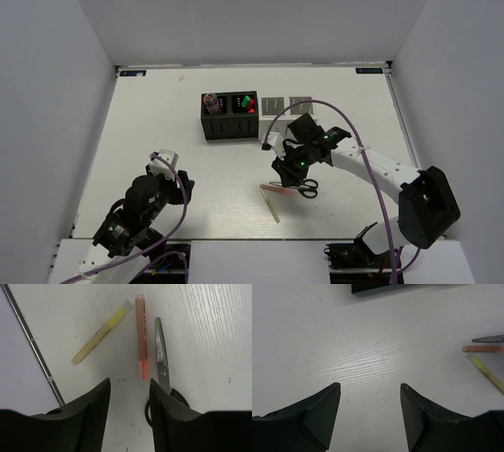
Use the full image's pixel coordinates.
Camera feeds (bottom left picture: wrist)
**Is the pale yellowish stick seen at 101,333 left or right of the gripper, and by how much, in inches? Answer in JSON. Positive means right.**
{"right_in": -1.6}

**What about the thin pink stick seen at 141,329, within 4 inches of the jaw tips? Answer in JSON.**
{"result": true}

**Could you estimate how far the pale yellowish stick seen at 101,333 is from the camera, in inches? Answer in JSON.**
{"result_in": 8.6}

